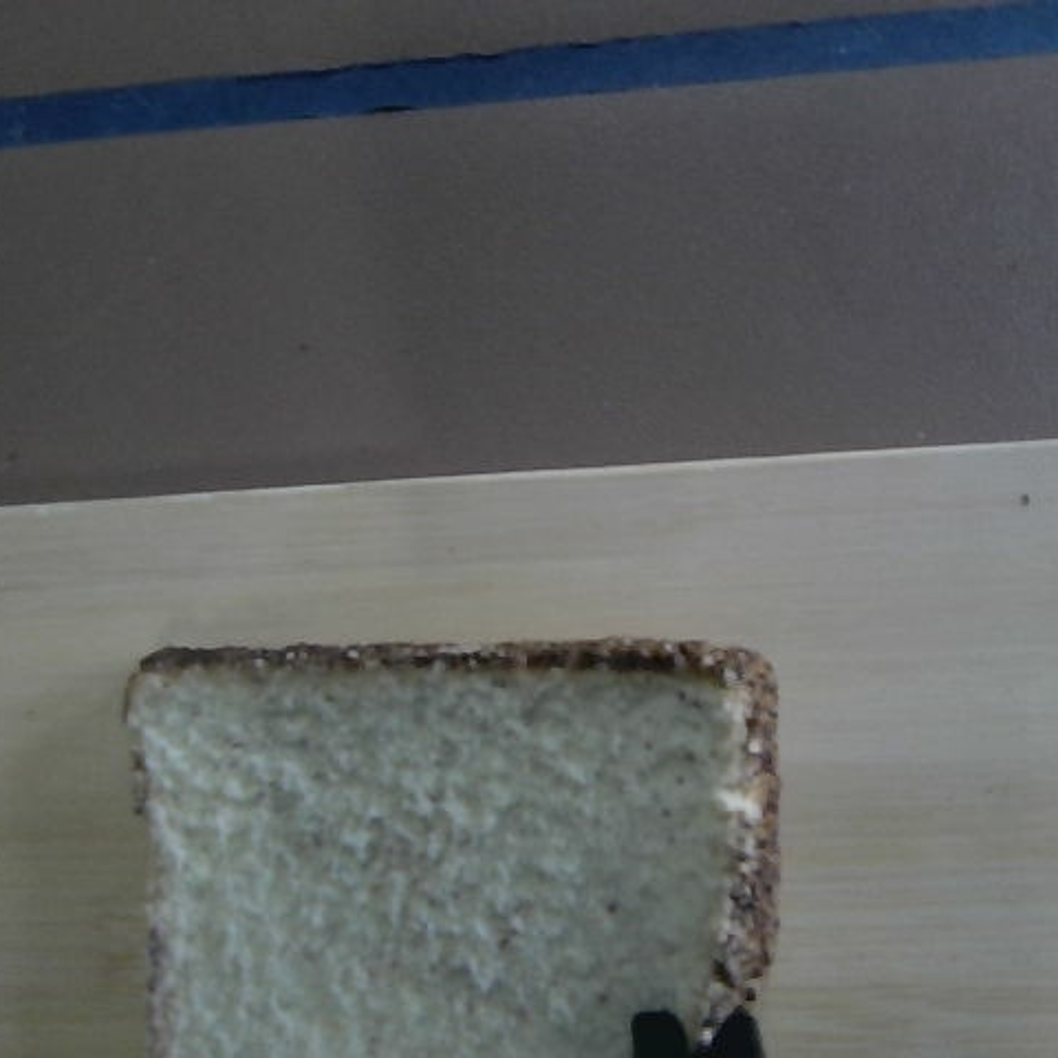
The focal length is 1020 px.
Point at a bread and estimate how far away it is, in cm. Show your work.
Location: (450, 860)
Endpoints: (156, 856), (777, 844)
Apparent size = √((777 - 156)² + (856 - 844)²) = 621 px
Actual size ≈ 8.4 cm
Distance = focal length × actual size / apparent size = 1020 × 8.4 / 621 = 13.8 cm
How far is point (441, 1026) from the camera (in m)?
0.135
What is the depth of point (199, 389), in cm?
20.4
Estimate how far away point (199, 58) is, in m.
0.205
